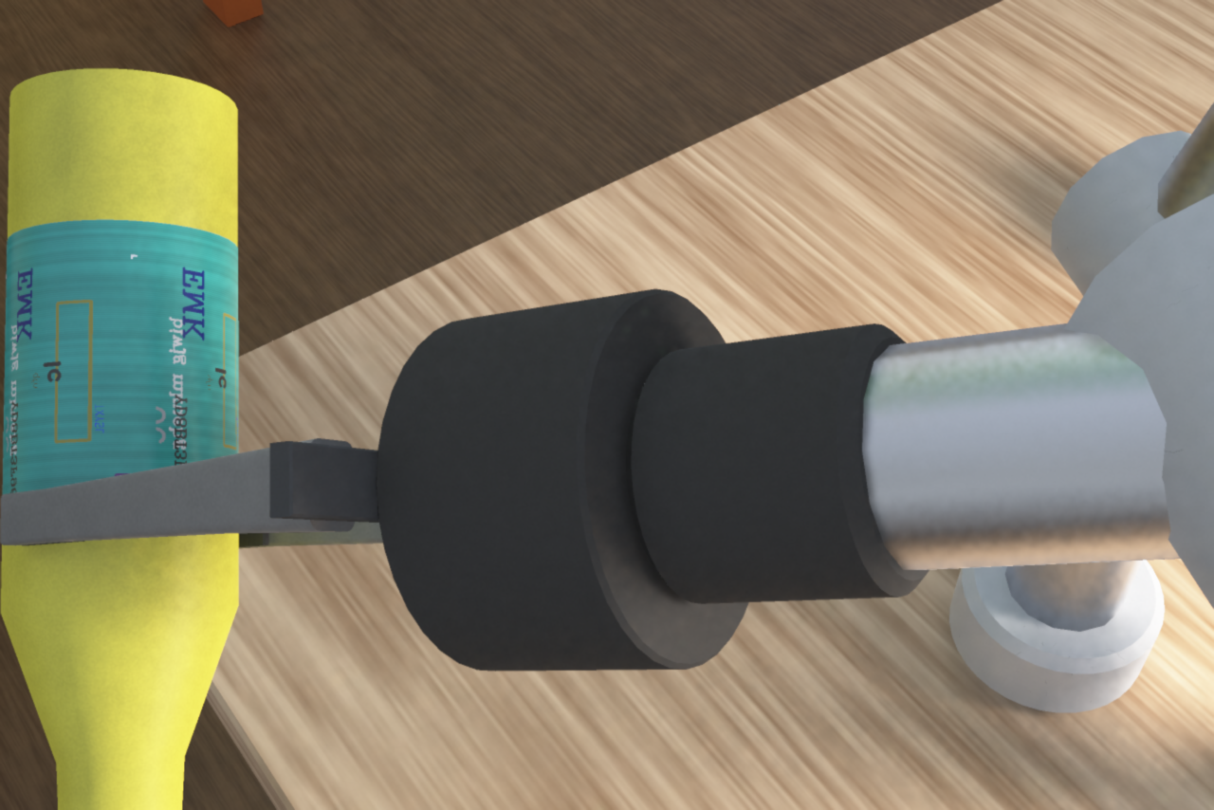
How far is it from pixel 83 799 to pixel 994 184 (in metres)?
0.556

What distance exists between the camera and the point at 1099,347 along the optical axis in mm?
261

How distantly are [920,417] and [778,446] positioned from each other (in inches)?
1.03

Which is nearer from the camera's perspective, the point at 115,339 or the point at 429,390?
the point at 429,390

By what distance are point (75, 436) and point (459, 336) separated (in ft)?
0.389

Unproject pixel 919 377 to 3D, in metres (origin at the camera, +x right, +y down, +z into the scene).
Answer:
(0.057, -0.005, 0.275)

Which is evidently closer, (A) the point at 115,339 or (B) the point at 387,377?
(A) the point at 115,339

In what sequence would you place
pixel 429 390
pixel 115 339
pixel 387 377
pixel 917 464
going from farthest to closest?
pixel 387 377, pixel 115 339, pixel 429 390, pixel 917 464

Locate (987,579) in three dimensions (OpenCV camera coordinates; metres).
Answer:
(0.142, 0.065, 0.570)

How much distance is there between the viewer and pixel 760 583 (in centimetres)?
29.3

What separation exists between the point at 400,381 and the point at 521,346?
2.9cm

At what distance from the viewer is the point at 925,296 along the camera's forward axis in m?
0.722

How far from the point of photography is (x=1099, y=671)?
548 mm

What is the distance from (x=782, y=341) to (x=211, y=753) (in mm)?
1200

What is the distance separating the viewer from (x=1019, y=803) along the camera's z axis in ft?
1.794

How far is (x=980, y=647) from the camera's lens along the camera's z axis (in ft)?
1.861

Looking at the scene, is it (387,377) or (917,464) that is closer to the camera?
(917,464)

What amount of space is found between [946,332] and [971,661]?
0.185 m

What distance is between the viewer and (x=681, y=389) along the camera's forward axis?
29.6 cm

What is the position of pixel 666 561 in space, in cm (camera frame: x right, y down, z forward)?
(1.2, 3.0, 29.7)

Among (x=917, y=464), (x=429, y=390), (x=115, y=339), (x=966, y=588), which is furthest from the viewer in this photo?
(x=966, y=588)

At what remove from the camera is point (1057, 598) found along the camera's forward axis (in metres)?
0.544

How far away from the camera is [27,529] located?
0.367 m
